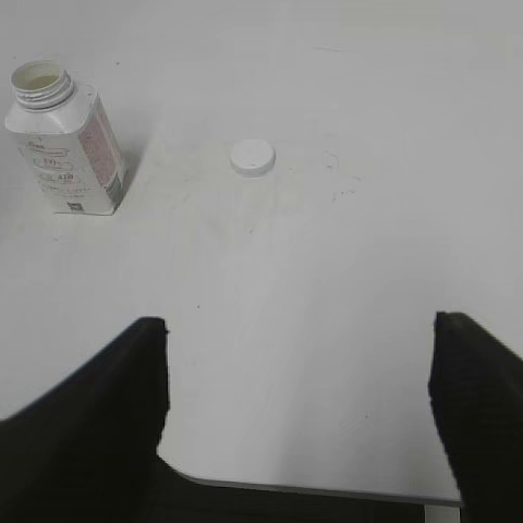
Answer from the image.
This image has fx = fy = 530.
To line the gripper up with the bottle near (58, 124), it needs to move 16.2 cm left.
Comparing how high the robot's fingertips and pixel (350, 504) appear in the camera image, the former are higher.
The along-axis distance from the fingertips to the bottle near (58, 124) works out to 27.7 cm.
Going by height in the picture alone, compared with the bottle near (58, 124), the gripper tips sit lower.
